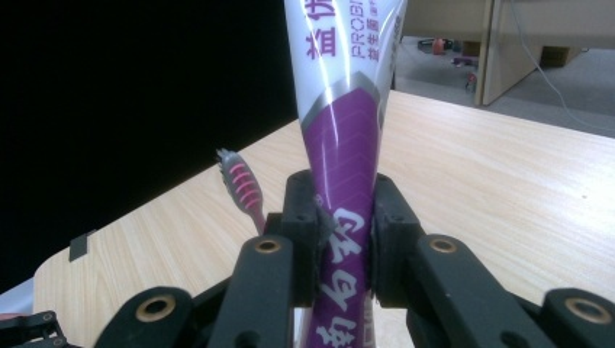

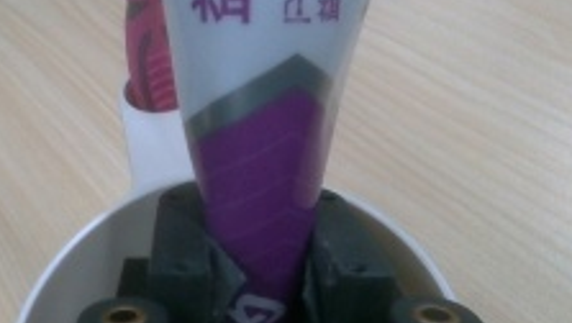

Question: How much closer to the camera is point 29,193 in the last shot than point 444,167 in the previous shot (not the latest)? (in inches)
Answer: 5.5 in

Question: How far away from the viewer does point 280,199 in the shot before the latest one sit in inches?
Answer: approx. 15.6 in

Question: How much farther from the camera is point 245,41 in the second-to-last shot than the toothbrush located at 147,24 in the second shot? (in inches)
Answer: 15.8 in

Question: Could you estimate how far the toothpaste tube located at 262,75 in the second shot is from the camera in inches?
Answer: approx. 2.5 in

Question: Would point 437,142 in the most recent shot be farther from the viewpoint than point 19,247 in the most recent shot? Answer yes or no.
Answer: yes

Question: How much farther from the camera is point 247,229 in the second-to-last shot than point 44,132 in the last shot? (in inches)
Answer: 4.0 in

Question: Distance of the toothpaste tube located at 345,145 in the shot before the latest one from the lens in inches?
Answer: approx. 3.2 in

